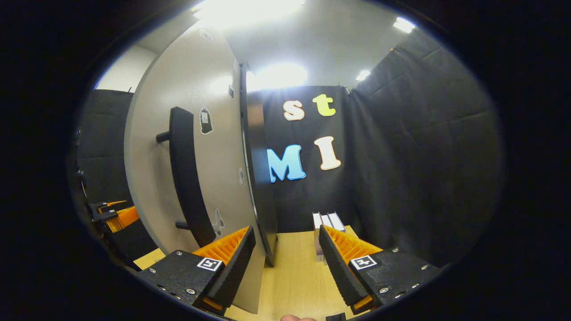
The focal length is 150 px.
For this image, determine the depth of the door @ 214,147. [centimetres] 23.4 centimetres.
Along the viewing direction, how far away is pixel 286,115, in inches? 50.0 inches.
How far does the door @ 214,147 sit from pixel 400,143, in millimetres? 952 millimetres.
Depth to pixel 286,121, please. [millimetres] 1233 millimetres.
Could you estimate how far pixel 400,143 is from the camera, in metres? 0.670 metres.
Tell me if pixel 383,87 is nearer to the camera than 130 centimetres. Yes.
